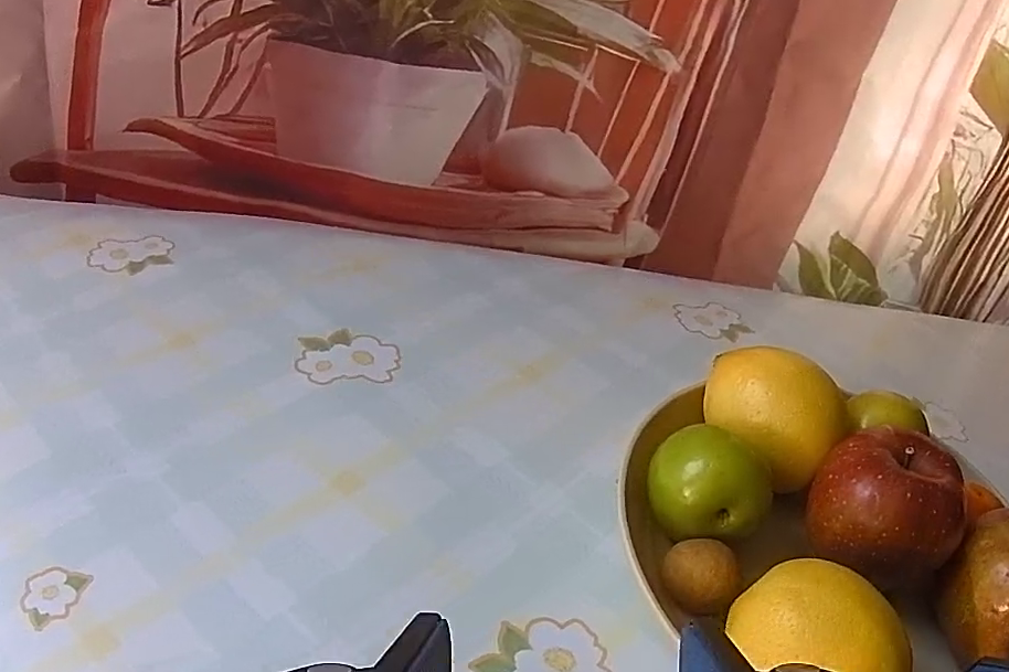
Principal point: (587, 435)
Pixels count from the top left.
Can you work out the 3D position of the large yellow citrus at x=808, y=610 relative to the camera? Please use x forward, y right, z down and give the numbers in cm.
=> [23.0, 7.2, 5.1]
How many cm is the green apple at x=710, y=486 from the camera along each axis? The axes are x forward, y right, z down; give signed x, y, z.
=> [27.9, 5.1, 1.7]
